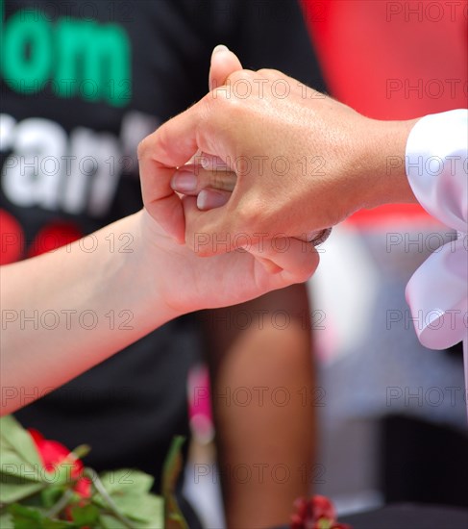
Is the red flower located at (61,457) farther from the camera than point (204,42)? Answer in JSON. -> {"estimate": false}
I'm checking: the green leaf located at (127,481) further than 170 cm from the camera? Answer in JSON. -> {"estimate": false}
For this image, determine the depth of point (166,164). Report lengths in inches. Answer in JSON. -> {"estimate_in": 33.7}
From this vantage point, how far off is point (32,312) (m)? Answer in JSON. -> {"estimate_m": 0.962}
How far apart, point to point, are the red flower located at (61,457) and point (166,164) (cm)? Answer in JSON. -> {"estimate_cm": 20.6}
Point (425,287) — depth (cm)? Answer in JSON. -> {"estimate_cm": 86.2}
